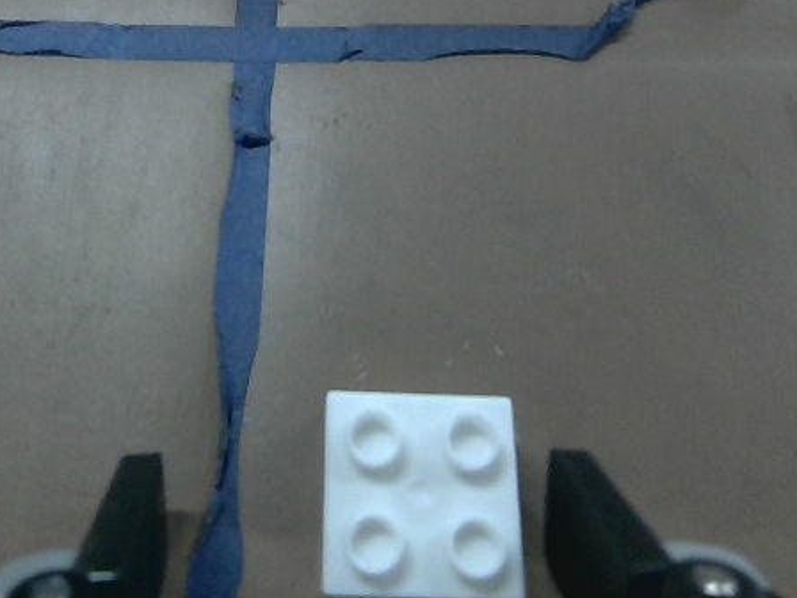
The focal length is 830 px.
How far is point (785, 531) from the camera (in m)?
0.148
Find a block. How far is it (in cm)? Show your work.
Location: (420, 467)
Endpoints: (324, 495), (518, 500)
Size in the image = √((518 - 324)² + (500 - 495)²) = 194 px
Physical size ≈ 3.2 cm
Depth = focal length · physical size / size in the image = 830 · 3.2 / 194 = 13.7 cm
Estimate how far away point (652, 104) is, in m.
0.186
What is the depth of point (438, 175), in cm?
18.1
